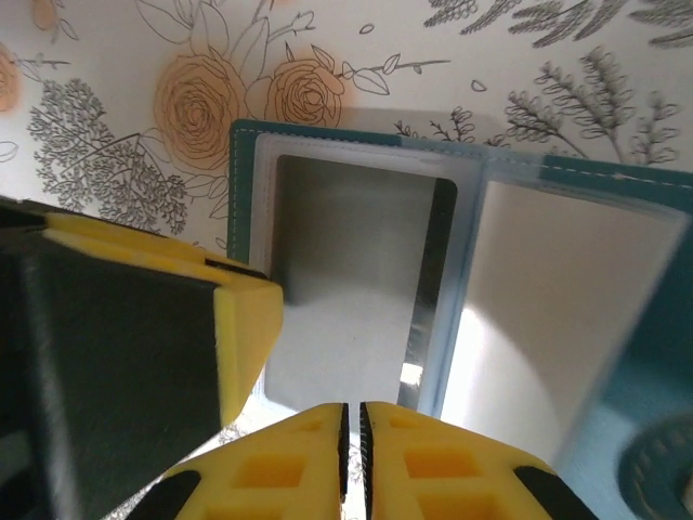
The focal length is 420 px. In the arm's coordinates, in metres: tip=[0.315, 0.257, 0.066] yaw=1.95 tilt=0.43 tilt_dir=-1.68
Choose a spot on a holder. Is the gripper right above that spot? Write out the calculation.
Holder: pixel (357, 271)
Going straight down, the gripper lands at: (399, 350)
Offset right in the image ≈ -0.012 m
Offset up in the image ≈ 0.023 m
Image right, in the arm's axes = (cos(yaw), sin(yaw)) = (cos(1.95), sin(1.95)) = (-0.370, 0.929)
Image up, in the arm's axes = (-sin(yaw), cos(yaw)) = (-0.929, -0.370)
Move = offset right × image right + offset up × image up = -0.012 × (-0.370, 0.929) + 0.023 × (-0.929, -0.370) = (-0.017, -0.020) m
New position = tip + move = (0.315, 0.257) + (-0.017, -0.020) = (0.298, 0.237) m
Distance to move = √((-0.017)² + (-0.020)²) = 0.026 m
Lined up (within 0.02 m)? 0.026 ≥ 0.02, so no
